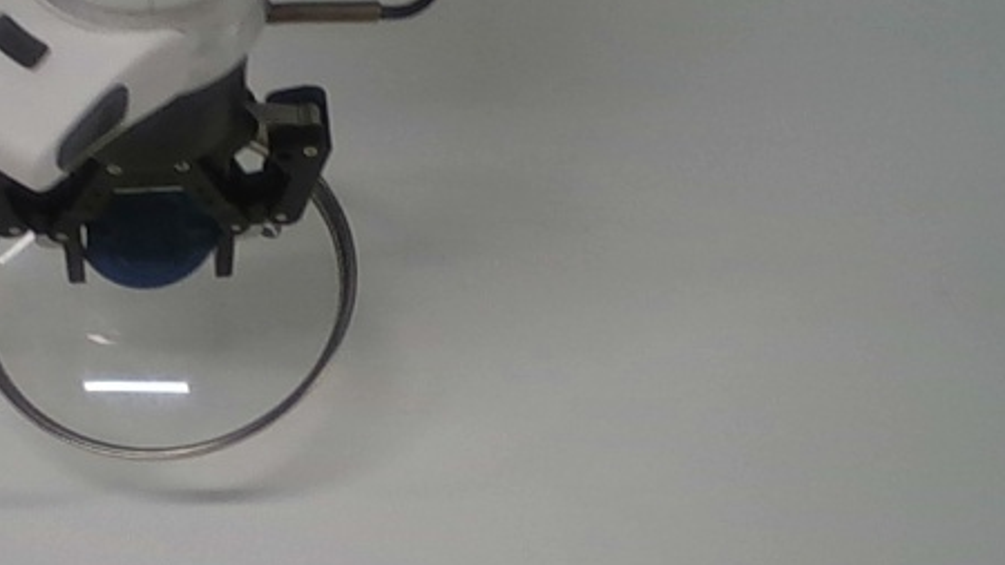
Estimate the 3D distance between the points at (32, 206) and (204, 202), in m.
0.07
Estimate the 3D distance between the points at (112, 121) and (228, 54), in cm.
4.6
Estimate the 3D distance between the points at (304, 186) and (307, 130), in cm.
3.2
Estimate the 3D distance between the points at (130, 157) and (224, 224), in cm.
10.0
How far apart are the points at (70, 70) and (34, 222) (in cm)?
17.3
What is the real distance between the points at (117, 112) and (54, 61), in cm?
2.7
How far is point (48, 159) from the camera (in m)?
0.62
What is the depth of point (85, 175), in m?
0.75
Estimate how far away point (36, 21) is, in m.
0.62
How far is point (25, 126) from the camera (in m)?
0.62
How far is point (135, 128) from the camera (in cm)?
68.0
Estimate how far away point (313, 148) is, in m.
0.74
